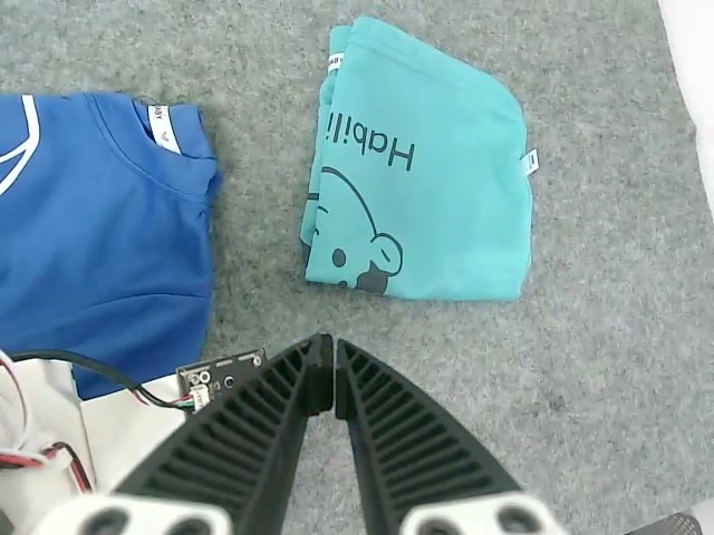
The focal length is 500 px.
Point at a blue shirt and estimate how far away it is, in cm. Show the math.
Pixel: (109, 184)
Opposite edges: (110, 94), (110, 363)
Span in pixels = 363 − 94 = 269 px
Real span ≈ 14.9 cm
Distance = focal length × real span ÷ span in pixels = 500 × 14.9 ÷ 269 = 27.7 cm
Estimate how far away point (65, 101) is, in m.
0.276
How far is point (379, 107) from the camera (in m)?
0.323
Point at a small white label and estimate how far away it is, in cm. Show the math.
Pixel: (160, 119)
Opposite edges: (156, 106), (168, 149)
Span in pixels = √((168 − 156)² + (149 − 106)²) = 45 px
Real span ≈ 2.6 cm
Distance = focal length × real span ÷ span in pixels = 500 × 2.6 ÷ 45 = 28.9 cm
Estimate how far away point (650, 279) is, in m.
0.404
